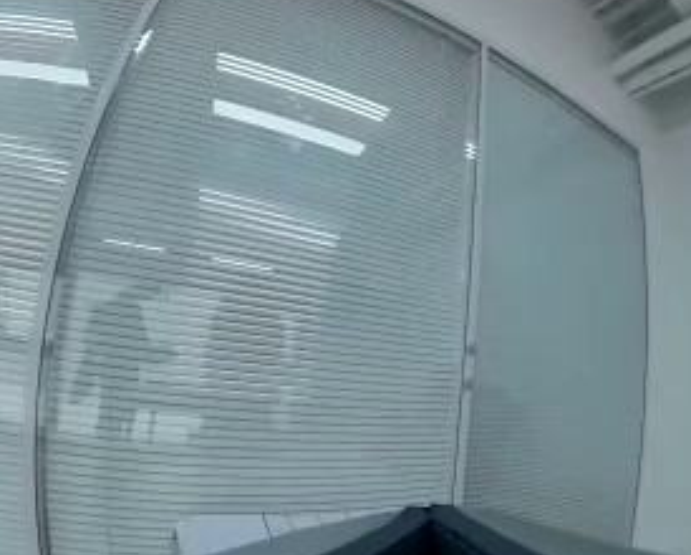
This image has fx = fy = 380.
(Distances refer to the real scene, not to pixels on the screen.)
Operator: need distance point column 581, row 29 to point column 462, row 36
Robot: Approx. 0.94 metres.
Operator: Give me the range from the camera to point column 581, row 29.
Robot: Approx. 1.58 metres.
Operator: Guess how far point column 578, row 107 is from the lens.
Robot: Approx. 1.42 metres.
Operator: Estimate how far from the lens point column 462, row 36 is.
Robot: Approx. 1.26 metres.
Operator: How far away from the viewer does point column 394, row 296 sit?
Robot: Approx. 1.01 metres.
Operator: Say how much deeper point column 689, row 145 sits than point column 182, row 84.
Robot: Approx. 0.50 metres.
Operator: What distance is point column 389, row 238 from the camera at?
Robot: Approx. 1.03 metres.
